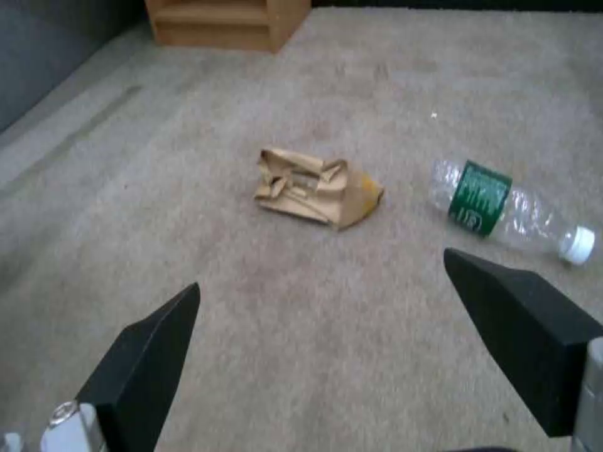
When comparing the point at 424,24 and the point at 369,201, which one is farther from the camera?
the point at 424,24

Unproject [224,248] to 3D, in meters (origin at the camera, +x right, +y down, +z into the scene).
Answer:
(-0.102, 0.028, 0.411)

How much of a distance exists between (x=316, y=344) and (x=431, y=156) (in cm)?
31.0

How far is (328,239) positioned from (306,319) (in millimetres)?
97

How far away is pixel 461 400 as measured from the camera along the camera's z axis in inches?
10.85

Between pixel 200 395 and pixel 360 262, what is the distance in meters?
0.208

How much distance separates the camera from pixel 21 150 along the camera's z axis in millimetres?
610

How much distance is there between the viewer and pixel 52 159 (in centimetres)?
58.5

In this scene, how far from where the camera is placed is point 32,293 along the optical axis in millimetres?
393

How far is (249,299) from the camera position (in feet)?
1.179

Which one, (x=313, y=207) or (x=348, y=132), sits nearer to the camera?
(x=313, y=207)

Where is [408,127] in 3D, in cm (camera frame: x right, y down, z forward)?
(19.0, -12.3, 54.3)

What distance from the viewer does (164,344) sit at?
10.0 centimetres

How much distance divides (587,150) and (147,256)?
65.6cm

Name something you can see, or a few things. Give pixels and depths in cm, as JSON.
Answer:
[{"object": "green label", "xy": [497, 202], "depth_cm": 34.9}, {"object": "tan paper bag", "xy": [314, 186], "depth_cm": 40.9}]

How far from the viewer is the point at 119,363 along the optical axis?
0.281 ft

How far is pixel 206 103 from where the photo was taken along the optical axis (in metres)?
0.666

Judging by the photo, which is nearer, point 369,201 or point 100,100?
point 369,201
